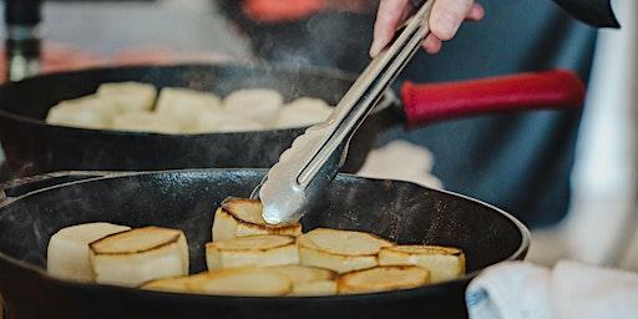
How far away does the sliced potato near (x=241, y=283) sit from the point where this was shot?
84.3 cm

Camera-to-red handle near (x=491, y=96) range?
126.0 cm

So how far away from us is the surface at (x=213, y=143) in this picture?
110.6 cm

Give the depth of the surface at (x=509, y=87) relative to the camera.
126.7 cm

